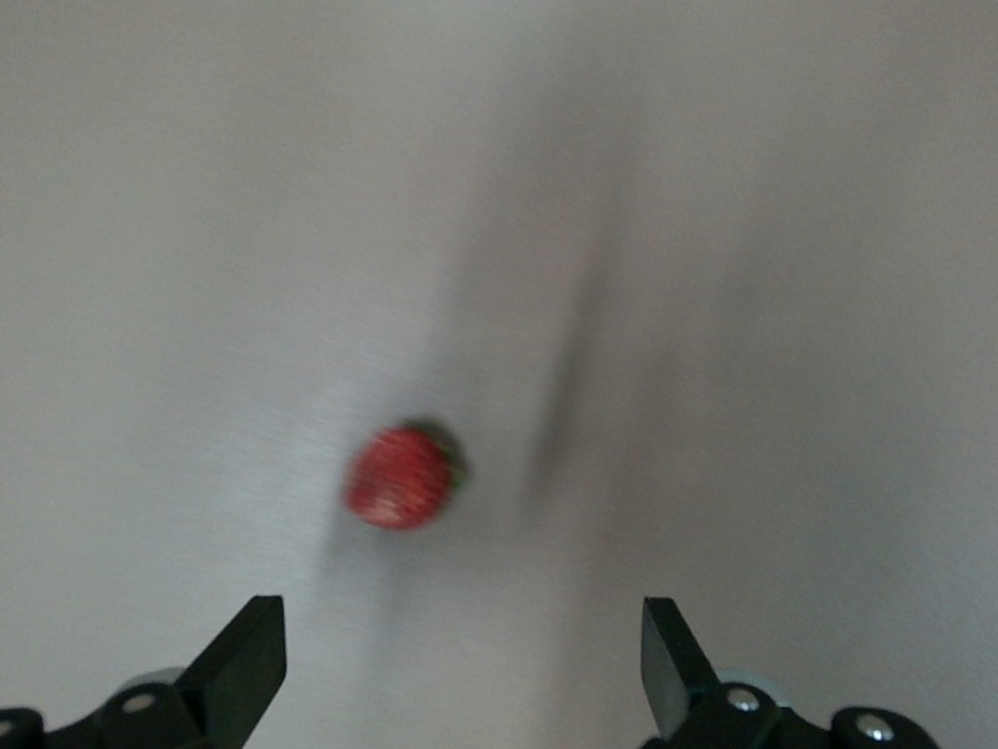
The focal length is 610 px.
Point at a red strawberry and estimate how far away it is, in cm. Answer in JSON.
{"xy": [399, 482], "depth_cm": 18.7}
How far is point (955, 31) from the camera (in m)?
0.20
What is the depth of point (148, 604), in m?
0.20
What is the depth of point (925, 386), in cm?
20.6
